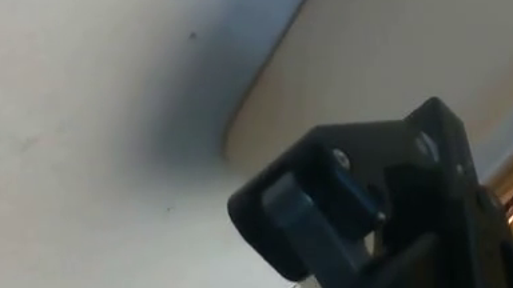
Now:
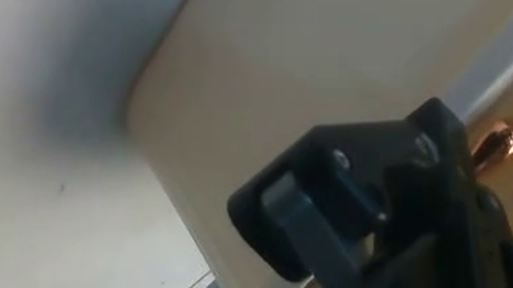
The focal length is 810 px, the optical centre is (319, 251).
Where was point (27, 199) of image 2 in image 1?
[138, 218]
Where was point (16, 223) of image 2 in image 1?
[129, 239]
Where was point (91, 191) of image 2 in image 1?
[192, 211]
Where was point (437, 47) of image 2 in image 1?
[493, 85]
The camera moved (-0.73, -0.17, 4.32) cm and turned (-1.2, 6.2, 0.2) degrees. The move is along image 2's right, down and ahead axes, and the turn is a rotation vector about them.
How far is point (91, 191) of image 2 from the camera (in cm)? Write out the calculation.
Match in image 1: (192, 211)
Lens distortion: small
With the camera's turn undone = (192, 211) rotated by (1.2, -6.2, -0.2) degrees = (100, 193)
Parallax in x = 100 − 91 = 9 px, too small to triangulate
Depth ≈ 45.1 cm
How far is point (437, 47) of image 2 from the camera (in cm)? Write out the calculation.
Match in image 1: (493, 85)
Lens distortion: small
With the camera's turn undone = (493, 85) rotated by (1.2, -6.2, -0.2) degrees = (403, 70)
Parallax in x = 403 − 437 = -34 px
Pixels from centre = 403 − 319 = 84 px
Depth = (focal length × move right − pixels from centre × move ahead) / parallax = (810 × (-0.73) − 84 × 4.32) / (-34) = (-591.3 − 362.88) / (-34) = -954.18 / (-34) = 28.1 cm
